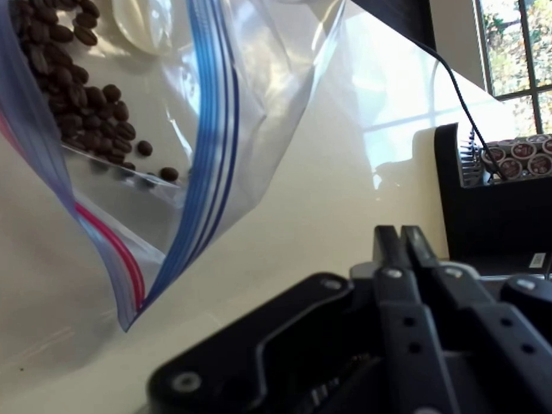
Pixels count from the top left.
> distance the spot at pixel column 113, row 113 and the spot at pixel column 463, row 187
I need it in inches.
25.0 inches
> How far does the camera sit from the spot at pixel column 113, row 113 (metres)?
0.232 metres
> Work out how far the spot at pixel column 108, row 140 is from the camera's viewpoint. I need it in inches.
9.0 inches
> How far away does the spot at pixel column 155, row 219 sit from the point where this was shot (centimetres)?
24.8 centimetres
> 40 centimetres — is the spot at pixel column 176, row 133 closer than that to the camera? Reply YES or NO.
YES
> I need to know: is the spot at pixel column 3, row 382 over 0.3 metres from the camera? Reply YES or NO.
NO
